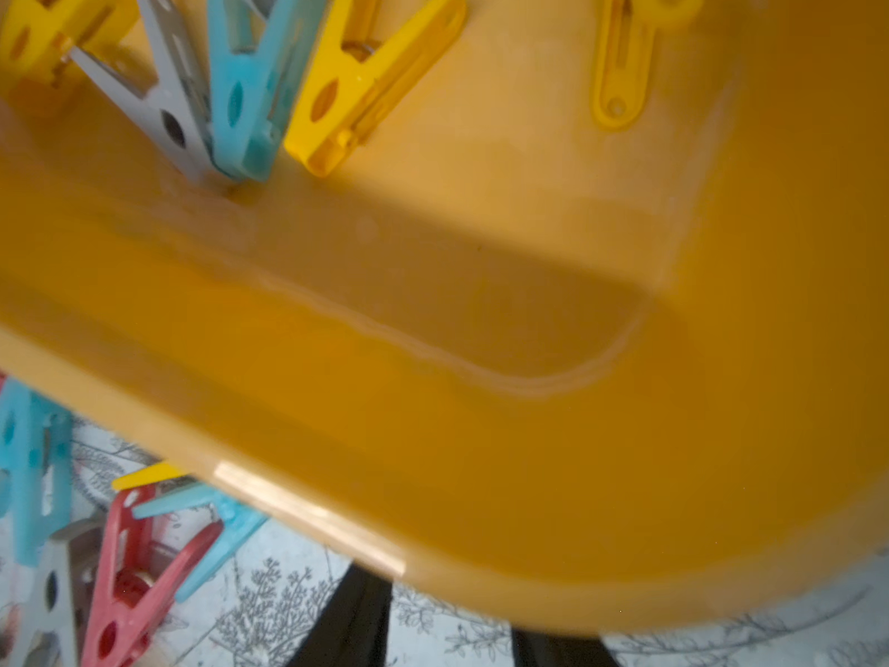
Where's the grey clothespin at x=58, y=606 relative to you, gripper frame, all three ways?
11.9 centimetres to the left, 3.1 centimetres down and 0.4 centimetres forward
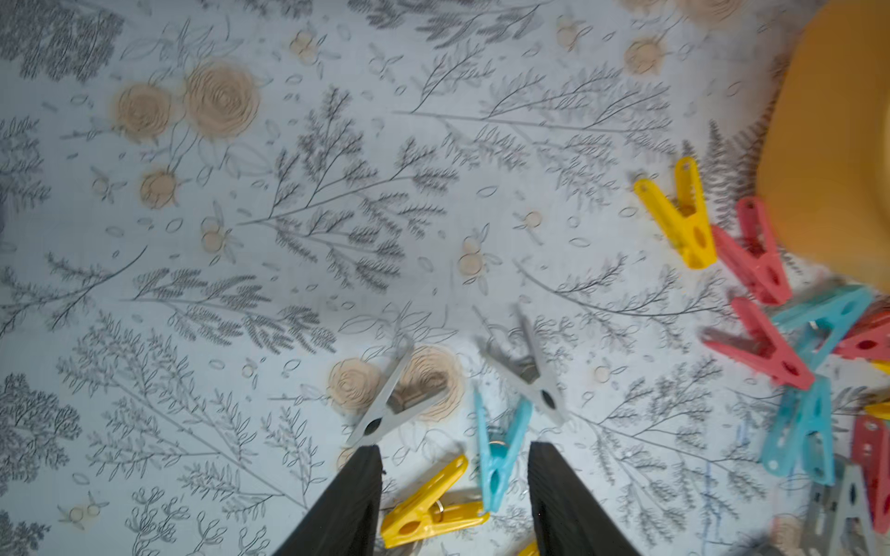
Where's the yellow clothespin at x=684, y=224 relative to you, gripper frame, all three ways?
12.2 centimetres to the right, 3.8 centimetres up and 9.3 centimetres forward
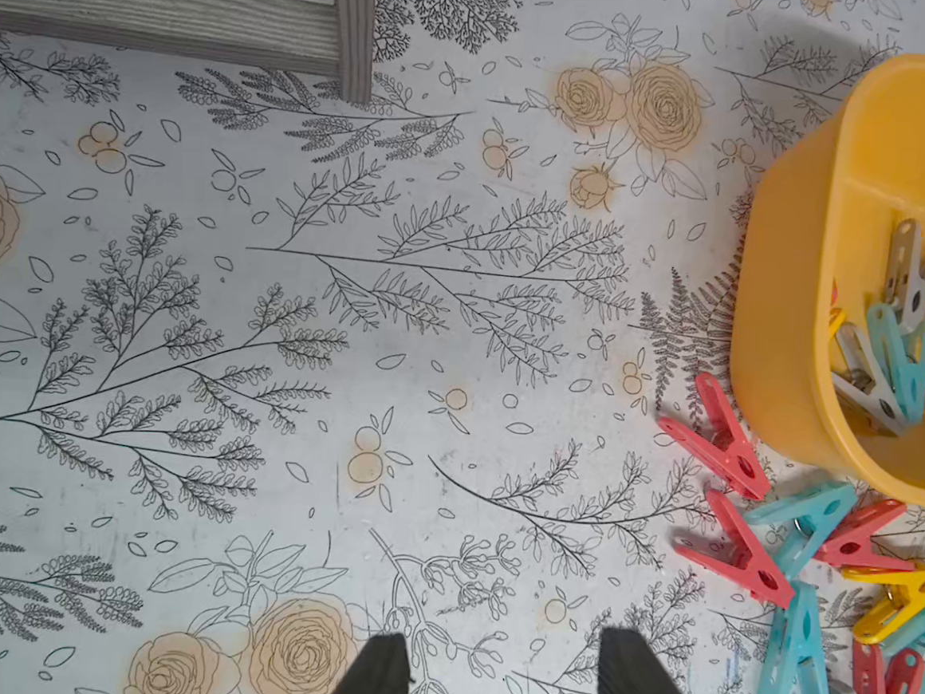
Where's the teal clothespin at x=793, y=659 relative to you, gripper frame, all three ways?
12.8 centimetres to the right, 12.8 centimetres down and 8.6 centimetres forward
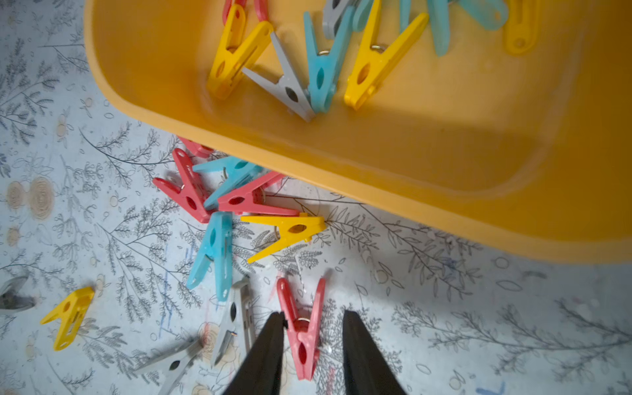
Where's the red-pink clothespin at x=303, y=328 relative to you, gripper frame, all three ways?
0.6 centimetres to the left, 4.6 centimetres down and 3.0 centimetres forward
